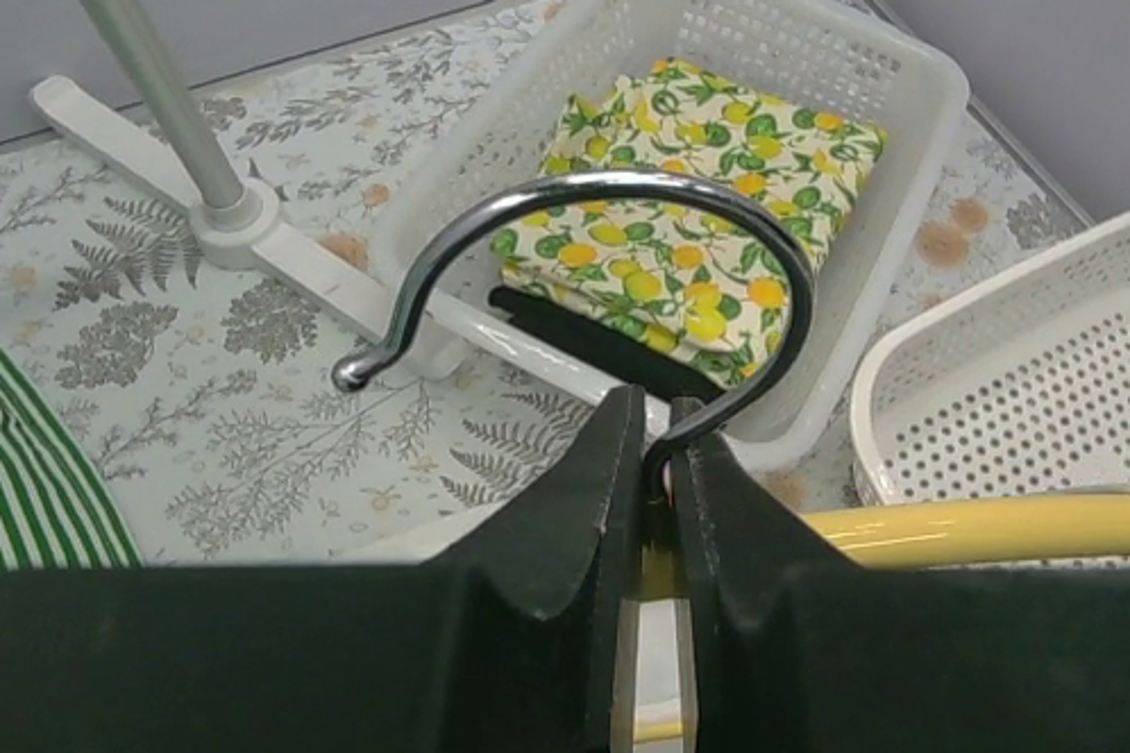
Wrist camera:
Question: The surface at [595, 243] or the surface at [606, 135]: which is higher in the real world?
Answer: surface at [595, 243]

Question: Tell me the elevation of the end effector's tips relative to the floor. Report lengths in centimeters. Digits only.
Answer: 37.2

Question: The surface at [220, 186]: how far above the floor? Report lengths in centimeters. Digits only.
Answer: 6.0

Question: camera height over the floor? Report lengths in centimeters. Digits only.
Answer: 50.7

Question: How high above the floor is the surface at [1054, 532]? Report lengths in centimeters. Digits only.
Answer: 36.7

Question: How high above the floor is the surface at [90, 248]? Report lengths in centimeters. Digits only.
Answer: 0.0

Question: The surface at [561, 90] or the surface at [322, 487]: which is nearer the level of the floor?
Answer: surface at [322, 487]

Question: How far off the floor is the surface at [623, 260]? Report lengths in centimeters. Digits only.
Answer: 6.8

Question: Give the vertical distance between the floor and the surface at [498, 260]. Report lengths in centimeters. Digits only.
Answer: 3.8

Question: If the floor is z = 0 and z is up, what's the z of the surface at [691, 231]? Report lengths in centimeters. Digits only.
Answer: 6.0

